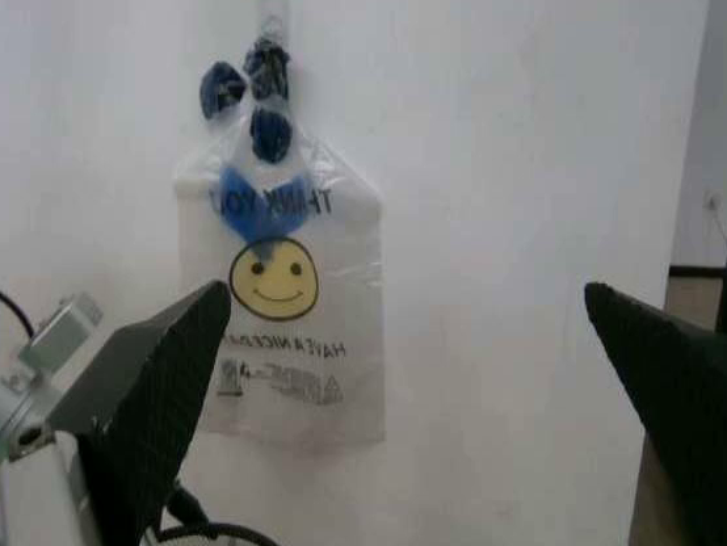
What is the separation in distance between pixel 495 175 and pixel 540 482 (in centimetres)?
33.6

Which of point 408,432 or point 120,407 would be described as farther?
point 408,432

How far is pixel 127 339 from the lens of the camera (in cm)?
9.0

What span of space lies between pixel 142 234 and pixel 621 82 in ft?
2.111

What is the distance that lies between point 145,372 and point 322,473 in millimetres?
592

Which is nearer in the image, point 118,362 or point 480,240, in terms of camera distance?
point 118,362

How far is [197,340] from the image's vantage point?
0.103 m

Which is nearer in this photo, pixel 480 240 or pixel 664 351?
pixel 664 351

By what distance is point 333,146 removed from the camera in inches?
21.95

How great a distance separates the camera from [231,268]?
59.0 cm

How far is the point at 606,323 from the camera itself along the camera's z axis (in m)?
0.111

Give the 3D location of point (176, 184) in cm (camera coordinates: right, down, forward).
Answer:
(-25.6, -9.1, 58.2)

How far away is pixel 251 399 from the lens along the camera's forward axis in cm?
62.3

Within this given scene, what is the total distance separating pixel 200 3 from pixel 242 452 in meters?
0.472

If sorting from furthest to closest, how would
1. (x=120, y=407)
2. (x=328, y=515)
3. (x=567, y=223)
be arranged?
(x=328, y=515), (x=567, y=223), (x=120, y=407)

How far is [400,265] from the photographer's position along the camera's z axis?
574 millimetres

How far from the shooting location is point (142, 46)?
55.7 centimetres

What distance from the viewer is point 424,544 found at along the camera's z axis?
2.091 feet

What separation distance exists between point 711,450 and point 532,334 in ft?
1.706

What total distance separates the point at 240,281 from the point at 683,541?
2.802ft

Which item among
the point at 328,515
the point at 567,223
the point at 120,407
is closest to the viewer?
the point at 120,407

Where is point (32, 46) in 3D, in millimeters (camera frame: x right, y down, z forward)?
(-445, -228, 569)

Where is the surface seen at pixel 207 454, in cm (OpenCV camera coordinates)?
(-24.0, 21.0, 64.7)
